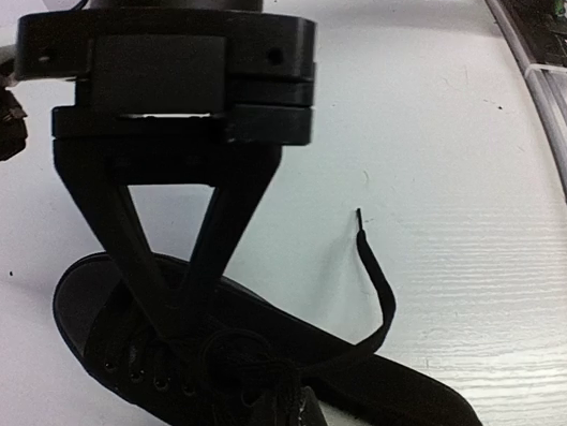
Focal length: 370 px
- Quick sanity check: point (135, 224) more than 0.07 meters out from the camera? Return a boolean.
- true
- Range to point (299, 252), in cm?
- It's roughly 22.5 centimeters from the lens.
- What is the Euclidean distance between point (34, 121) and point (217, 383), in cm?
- Close to 40.6 centimeters.
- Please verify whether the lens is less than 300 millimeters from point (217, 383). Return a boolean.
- true
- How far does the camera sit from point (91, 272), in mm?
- That's 192 millimeters.
